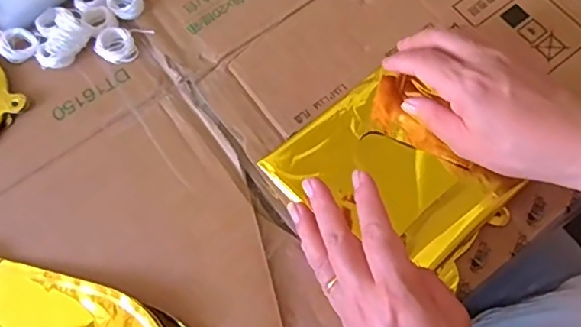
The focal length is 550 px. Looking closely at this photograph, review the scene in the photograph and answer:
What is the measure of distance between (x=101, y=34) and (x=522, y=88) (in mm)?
319

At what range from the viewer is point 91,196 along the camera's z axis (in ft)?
1.305

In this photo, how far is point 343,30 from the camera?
1.408 feet

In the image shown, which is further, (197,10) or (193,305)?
(197,10)

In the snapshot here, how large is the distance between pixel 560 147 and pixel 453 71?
0.076 meters

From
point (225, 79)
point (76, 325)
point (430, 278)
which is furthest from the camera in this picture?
point (225, 79)

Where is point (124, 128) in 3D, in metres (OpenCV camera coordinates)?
(-0.125, -0.027, 0.417)

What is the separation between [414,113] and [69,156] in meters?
0.255

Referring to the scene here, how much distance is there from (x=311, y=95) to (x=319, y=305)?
15.2cm

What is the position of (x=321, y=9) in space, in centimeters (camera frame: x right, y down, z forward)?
(2.6, -12.6, 43.8)

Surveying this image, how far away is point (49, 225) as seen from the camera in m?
0.390

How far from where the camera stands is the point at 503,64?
0.325 m

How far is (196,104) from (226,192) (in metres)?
0.076

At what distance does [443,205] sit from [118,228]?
224 mm

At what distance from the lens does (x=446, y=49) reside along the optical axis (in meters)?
0.350

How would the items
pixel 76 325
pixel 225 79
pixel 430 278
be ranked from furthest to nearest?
pixel 225 79 > pixel 76 325 > pixel 430 278

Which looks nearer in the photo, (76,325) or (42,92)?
(76,325)

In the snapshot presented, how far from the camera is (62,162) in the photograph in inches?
16.18

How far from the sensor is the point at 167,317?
36.1cm

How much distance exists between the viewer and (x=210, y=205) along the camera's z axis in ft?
1.273

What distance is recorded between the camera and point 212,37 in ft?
1.434

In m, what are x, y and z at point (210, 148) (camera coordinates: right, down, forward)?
(-0.059, -0.011, 0.405)

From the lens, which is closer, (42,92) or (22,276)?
(22,276)
